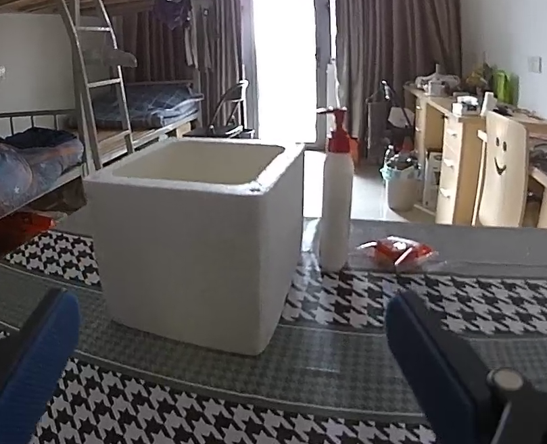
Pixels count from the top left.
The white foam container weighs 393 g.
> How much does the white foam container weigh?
The white foam container weighs 393 g.
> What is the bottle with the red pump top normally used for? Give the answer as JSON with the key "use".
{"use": "dispensing a liquid, such as soap or lotion"}
> Tell me which of the packet seen at (397, 251) and pixel (19, 35) is more distant from the lens.
pixel (19, 35)
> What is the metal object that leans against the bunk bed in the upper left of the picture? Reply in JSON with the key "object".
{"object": "ladder"}
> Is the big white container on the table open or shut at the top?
Open at the top
> Give an estimate of the distance between pixel (19, 35) and the foam box seen at (194, 240). Give it in m. Leave out the unit.
3.10
